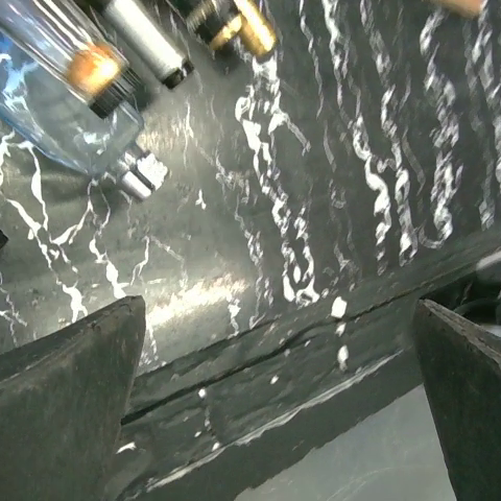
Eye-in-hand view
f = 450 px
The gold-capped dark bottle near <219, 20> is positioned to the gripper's left.
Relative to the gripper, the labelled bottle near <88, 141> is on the left.
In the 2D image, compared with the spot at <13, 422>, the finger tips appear higher.
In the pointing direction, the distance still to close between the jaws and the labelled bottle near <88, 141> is 151 millimetres.
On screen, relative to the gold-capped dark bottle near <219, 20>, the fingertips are lower.
